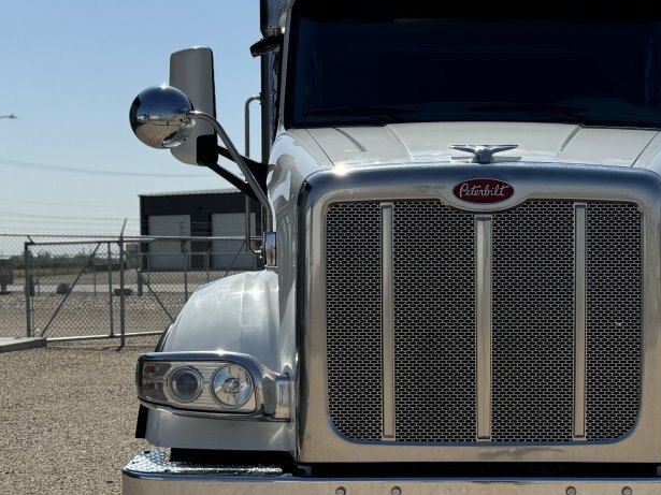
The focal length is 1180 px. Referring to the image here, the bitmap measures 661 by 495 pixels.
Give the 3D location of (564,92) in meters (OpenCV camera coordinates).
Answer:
(0.99, -0.66, 4.94)

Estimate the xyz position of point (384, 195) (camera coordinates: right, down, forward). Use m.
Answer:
(0.17, -0.16, 3.74)

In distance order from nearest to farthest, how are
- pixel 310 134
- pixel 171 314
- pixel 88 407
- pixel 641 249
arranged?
pixel 641 249, pixel 310 134, pixel 88 407, pixel 171 314

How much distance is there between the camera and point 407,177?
3.75m

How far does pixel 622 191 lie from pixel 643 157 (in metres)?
0.72

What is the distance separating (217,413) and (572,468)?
3.80 ft

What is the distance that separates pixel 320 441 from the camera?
3.79 meters

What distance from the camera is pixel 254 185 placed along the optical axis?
204 inches

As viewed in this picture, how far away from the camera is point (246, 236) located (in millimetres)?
5843

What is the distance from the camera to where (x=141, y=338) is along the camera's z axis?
19.8m

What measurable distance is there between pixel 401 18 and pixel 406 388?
1981 mm

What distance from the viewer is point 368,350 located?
3767 millimetres

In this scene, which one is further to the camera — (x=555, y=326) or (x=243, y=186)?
(x=243, y=186)

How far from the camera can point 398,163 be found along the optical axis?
389 cm

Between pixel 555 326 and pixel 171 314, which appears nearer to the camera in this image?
pixel 555 326

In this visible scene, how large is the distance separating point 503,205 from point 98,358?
44.6ft

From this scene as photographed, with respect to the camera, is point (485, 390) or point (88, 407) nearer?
point (485, 390)

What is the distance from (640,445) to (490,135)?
141 cm

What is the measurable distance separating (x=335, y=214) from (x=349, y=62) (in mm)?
1506

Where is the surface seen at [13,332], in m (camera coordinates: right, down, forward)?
(-5.50, 1.48, 21.61)

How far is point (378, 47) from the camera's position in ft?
16.8

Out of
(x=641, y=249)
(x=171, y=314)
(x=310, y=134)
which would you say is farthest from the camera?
(x=171, y=314)

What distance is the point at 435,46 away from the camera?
5.08m
